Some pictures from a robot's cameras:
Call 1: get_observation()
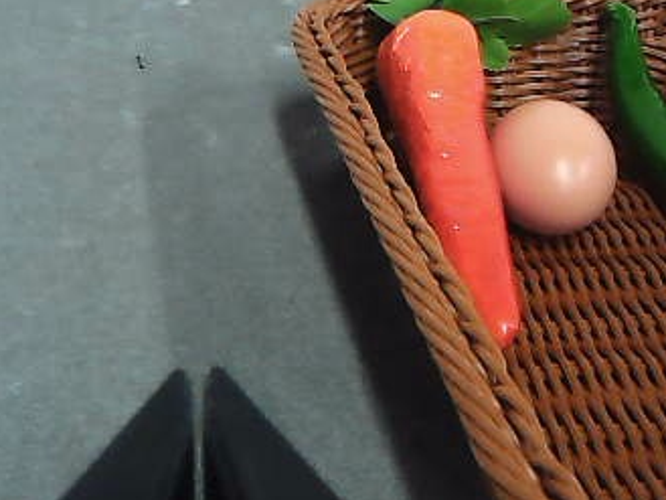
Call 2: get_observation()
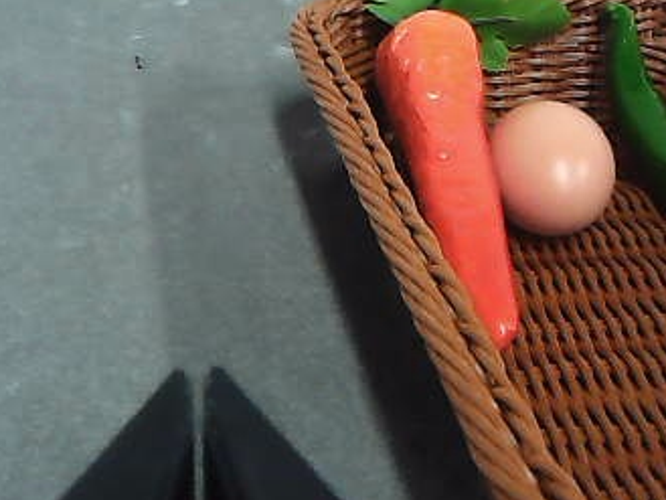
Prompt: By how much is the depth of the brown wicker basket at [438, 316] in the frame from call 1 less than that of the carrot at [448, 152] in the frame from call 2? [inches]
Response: 3.6 inches

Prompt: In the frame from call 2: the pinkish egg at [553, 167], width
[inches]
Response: 1.6 inches

